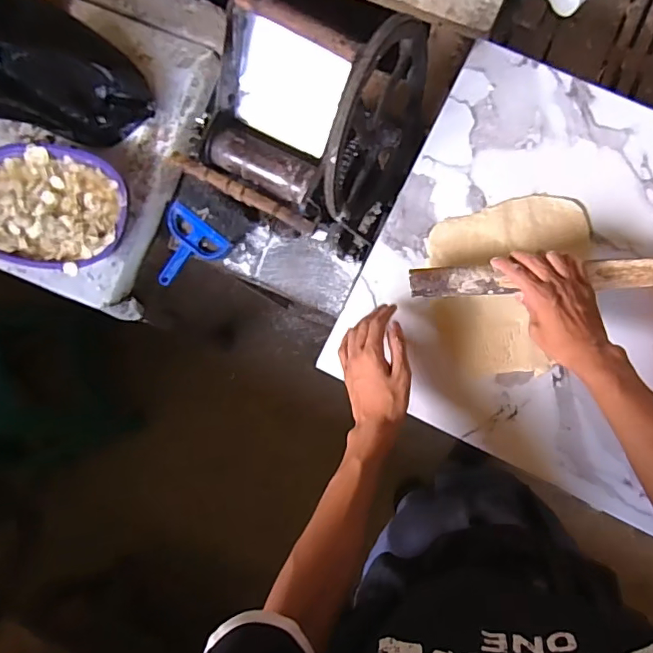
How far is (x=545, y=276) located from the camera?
523mm

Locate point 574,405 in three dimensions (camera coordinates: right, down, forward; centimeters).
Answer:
(32.4, 10.4, 58.1)

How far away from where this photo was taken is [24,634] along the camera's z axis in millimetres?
1142

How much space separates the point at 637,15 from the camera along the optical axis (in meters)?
1.047

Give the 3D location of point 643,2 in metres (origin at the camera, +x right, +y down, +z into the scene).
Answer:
(0.680, -0.676, 1.049)

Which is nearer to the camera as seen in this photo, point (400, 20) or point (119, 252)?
point (400, 20)

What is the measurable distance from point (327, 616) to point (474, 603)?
13.1 centimetres

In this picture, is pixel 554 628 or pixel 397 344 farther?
pixel 397 344

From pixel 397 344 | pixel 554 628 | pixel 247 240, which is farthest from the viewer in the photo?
pixel 247 240

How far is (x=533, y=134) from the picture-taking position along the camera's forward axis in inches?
26.08

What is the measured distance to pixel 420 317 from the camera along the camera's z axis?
2.112 feet

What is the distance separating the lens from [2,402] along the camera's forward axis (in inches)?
62.58

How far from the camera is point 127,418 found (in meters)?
1.703

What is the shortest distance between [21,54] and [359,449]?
868 mm

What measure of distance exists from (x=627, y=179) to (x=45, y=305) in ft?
5.165

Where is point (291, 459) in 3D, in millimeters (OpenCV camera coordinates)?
(-113, 486, 1734)

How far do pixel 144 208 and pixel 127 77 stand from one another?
228mm

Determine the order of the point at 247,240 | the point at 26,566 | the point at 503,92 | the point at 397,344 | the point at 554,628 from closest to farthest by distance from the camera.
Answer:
the point at 554,628 < the point at 397,344 < the point at 503,92 < the point at 247,240 < the point at 26,566

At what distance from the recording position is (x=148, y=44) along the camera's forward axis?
1.105 m

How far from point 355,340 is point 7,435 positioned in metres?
1.446

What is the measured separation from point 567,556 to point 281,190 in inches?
24.02

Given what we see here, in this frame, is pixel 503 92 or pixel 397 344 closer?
pixel 397 344

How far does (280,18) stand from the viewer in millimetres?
671
